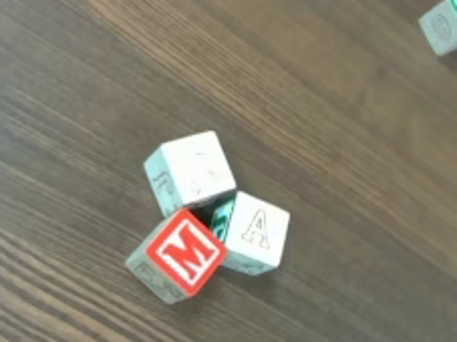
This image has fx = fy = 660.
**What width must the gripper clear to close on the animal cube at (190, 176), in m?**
Approx. 0.038 m.

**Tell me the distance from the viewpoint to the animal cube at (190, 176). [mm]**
Approx. 301 mm.

